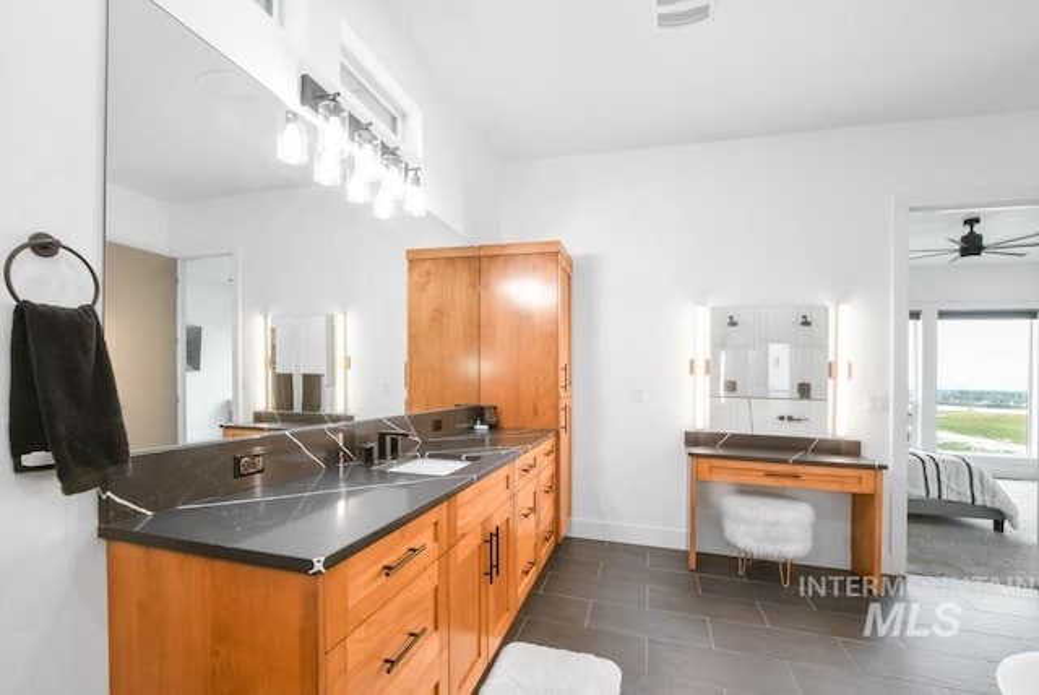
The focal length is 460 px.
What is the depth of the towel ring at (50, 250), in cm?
105.0
